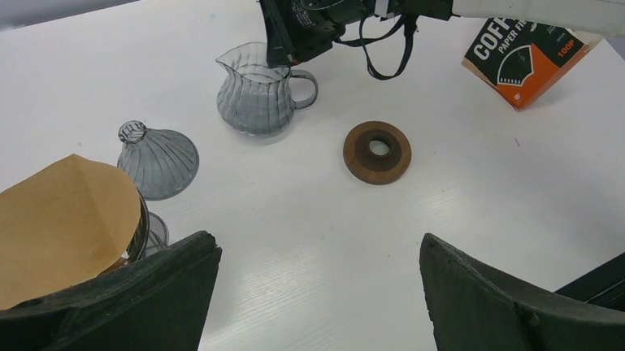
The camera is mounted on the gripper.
Operator: If I wanted my jaws lined up with the tan-brown paper coffee filter at (58, 223), how far would I slide sideways?
(a) right by 0.195 meters (b) left by 0.195 meters
Robot: (b)
Operator: What is the remaining forward travel for the fingers to reach the tan-brown paper coffee filter at (58, 223)?
(a) 0.140 meters (b) 0.095 meters (c) 0.045 meters (d) 0.065 meters
Robot: (d)
